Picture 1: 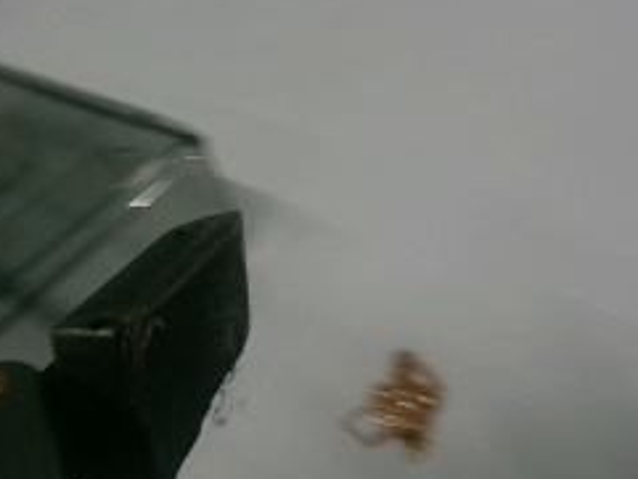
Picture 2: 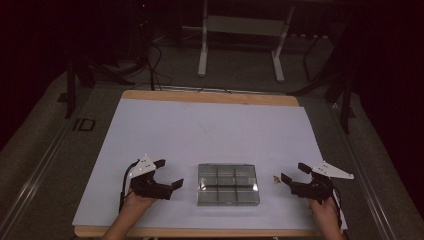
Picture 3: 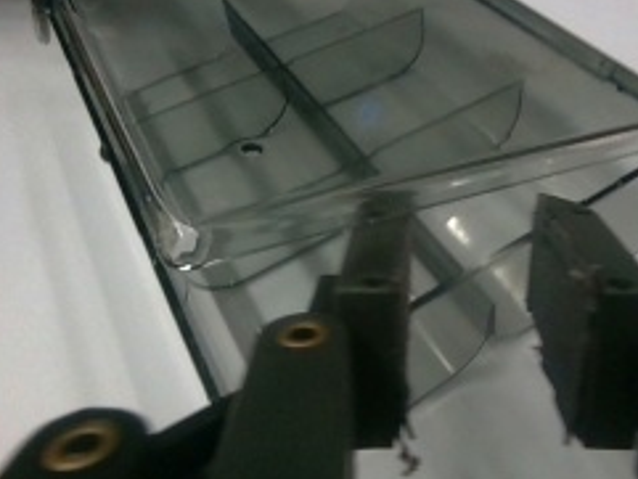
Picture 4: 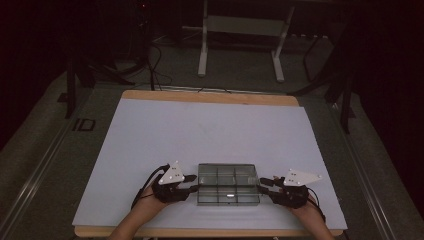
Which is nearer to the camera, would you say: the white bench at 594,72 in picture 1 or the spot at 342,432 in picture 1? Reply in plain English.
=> The spot at 342,432 in picture 1 is closer.
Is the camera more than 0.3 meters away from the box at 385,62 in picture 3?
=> No
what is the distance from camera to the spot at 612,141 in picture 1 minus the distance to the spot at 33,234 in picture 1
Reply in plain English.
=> I'd say -0.034 meters.
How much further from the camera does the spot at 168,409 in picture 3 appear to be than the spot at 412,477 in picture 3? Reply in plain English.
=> About 0.024 meters further away.
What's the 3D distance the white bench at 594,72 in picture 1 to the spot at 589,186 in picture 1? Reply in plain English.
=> Roughly 0.075 meters.
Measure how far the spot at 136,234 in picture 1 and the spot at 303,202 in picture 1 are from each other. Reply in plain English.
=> The distance is about 0.070 meters.
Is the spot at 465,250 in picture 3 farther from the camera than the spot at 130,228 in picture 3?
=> No
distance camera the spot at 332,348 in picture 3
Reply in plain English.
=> About 0.070 meters from the camera.
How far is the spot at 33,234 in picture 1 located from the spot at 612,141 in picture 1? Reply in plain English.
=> Just about 0.230 meters.
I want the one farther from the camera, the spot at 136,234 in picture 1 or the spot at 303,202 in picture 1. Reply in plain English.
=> The spot at 303,202 in picture 1 is farther.
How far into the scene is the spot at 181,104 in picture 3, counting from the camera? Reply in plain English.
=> It's 0.234 meters away.
